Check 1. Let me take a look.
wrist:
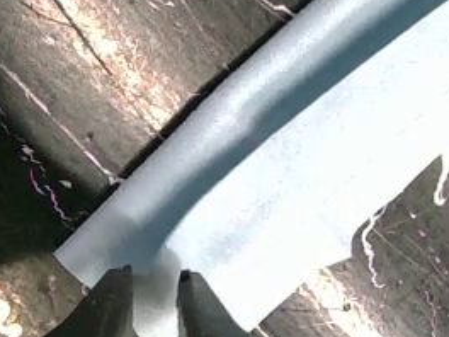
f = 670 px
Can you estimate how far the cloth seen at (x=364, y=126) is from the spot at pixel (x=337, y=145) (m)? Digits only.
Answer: 0.009
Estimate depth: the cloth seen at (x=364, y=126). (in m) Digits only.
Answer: 0.176
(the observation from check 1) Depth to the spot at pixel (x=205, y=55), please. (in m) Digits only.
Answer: 0.156
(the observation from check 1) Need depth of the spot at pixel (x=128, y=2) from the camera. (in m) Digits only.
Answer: 0.145
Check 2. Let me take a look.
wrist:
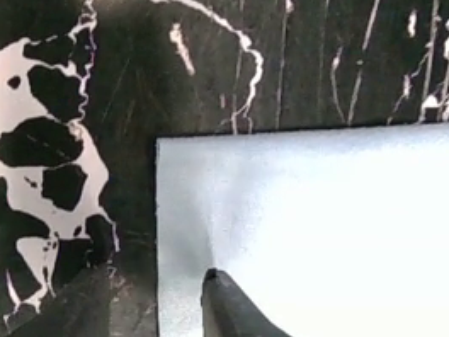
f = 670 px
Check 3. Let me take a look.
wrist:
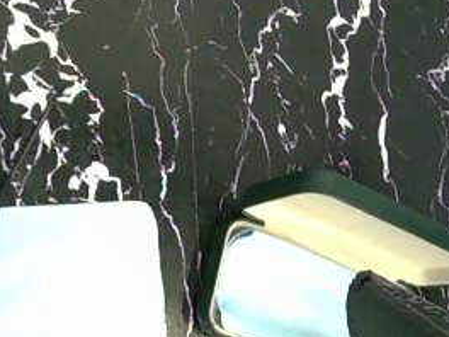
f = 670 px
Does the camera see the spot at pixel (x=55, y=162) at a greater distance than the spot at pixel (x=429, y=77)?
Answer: No.
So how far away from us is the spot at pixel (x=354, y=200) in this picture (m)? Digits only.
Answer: 0.342
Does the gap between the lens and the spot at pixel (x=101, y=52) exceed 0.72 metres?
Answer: No.
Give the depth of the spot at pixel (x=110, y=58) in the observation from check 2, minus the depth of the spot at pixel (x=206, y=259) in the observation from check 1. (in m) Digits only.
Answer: -0.035
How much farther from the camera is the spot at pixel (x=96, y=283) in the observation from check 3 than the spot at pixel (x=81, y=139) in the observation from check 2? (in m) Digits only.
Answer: 0.205
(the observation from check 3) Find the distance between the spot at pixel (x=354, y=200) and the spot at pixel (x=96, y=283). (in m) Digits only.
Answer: 0.140
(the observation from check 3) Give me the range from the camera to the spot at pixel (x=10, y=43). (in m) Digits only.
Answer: 0.336
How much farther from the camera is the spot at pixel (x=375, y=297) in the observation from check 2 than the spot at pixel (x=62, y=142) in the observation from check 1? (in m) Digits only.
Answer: 0.026
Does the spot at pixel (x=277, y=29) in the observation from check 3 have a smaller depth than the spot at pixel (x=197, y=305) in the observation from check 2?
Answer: No.
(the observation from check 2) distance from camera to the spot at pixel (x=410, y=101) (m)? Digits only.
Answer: 0.158
